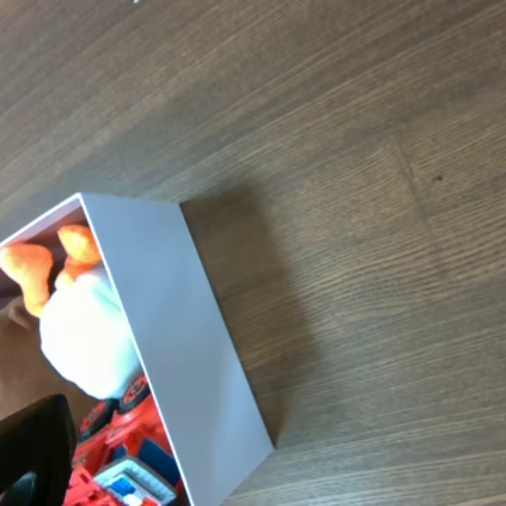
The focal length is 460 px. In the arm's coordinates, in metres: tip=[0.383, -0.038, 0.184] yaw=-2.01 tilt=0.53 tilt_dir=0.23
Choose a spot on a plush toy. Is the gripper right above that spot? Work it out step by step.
Plush toy: at (85, 329)
Where the gripper would land: (414, 302)
Gap right in the picture ≈ -0.192 m
Gap up in the picture ≈ -0.019 m
Picture right, in the arm's axes = (cos(yaw), sin(yaw)) = (cos(-2.01), sin(-2.01)) = (-0.425, -0.905)
Picture up, in the arm's axes = (-sin(yaw), cos(yaw)) = (0.905, -0.425)
Move = gap right × picture right + gap up × picture up = -0.192 × (-0.425, -0.905) + (-0.019) × (0.905, -0.425) = (0.064, 0.182) m
Target = tip + move = (0.383, -0.038) + (0.064, 0.182) = (0.447, 0.144) m
Length of the move = √(0.064² + 0.182²) = 0.193 m
Lined up (within 0.02 m)? 0.193 ≥ 0.02, so no
